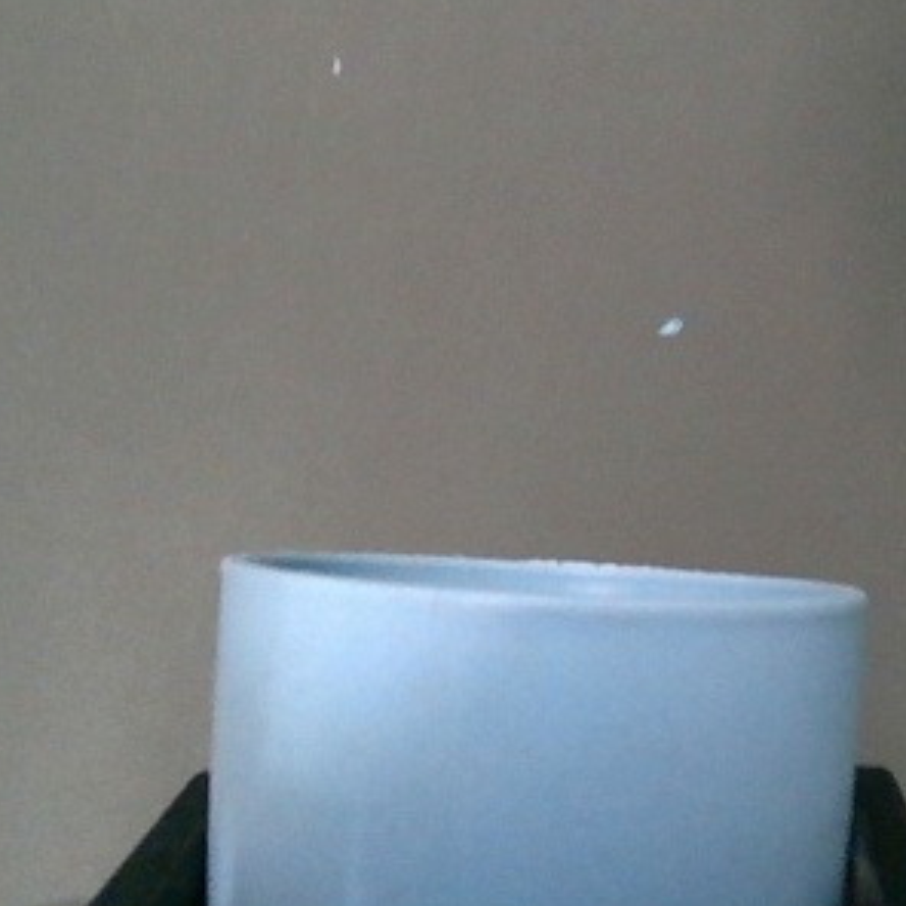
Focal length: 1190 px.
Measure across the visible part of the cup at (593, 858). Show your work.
Real size ≈ 7.0 cm
Endpoints: (209, 844), (842, 868)
Apparent size = √((842 − 209)² + (868 − 844)²) = 633 px
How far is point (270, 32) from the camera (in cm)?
43.9
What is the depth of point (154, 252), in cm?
44.8
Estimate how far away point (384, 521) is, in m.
0.464
